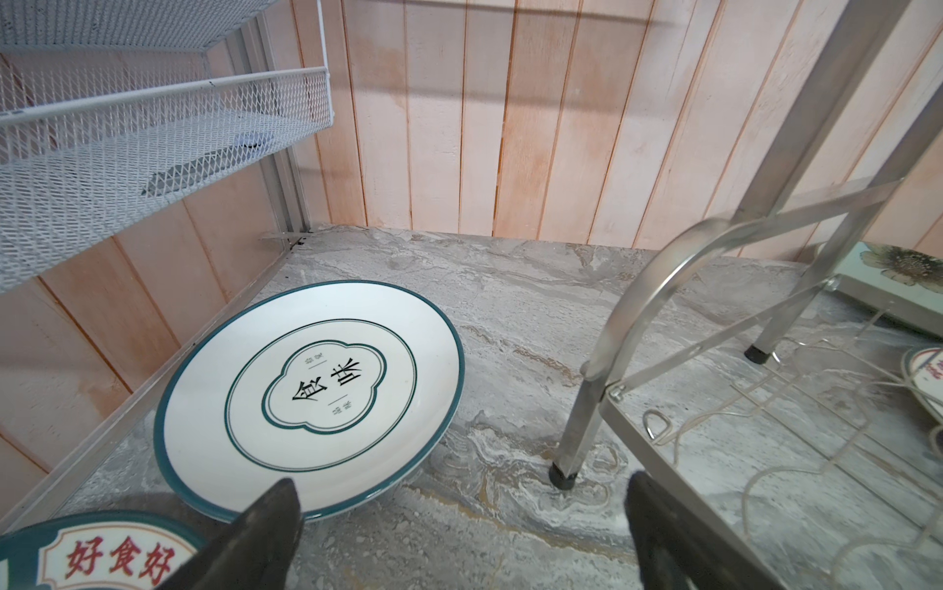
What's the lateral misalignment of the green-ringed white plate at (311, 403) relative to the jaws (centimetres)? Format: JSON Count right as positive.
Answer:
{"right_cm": -10.5}
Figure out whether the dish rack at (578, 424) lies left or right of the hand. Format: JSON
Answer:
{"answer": "right"}
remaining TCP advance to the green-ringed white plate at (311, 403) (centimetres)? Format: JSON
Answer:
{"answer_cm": 12.0}
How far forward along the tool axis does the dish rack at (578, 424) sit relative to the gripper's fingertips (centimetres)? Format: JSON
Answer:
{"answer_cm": 6.5}
